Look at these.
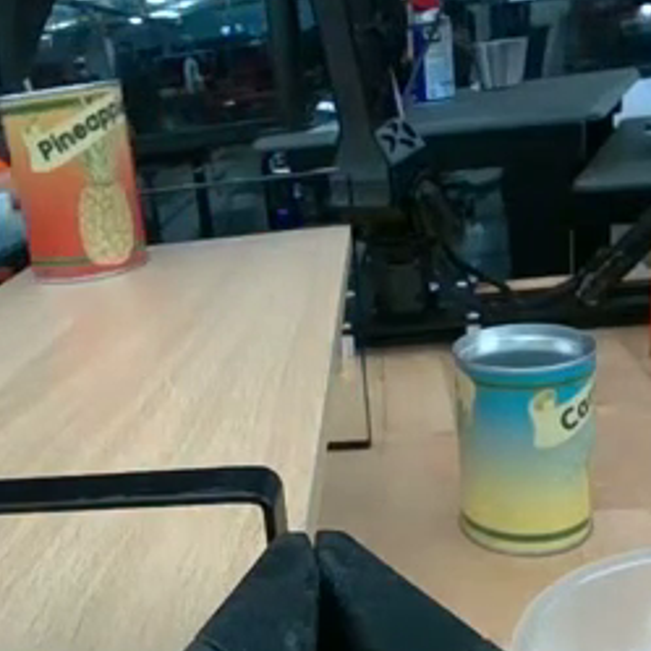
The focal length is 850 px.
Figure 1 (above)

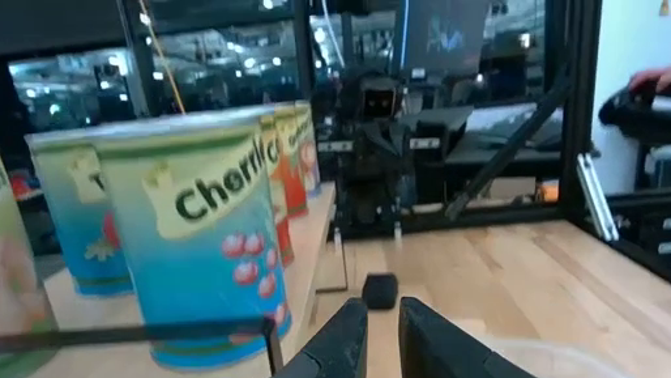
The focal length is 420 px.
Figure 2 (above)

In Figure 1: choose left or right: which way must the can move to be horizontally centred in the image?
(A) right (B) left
B
